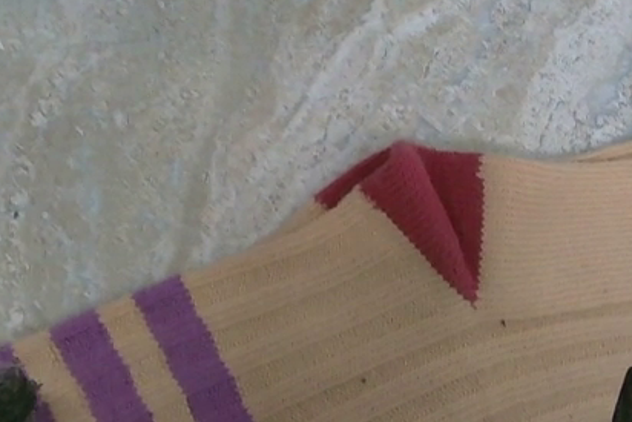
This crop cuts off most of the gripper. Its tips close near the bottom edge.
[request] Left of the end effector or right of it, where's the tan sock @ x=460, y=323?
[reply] Right, I think.
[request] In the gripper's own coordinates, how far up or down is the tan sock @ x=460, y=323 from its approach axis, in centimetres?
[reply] It's 3.1 cm down in the gripper's frame.
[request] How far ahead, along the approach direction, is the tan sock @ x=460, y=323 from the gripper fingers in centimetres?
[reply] 5.8 cm along the approach axis.
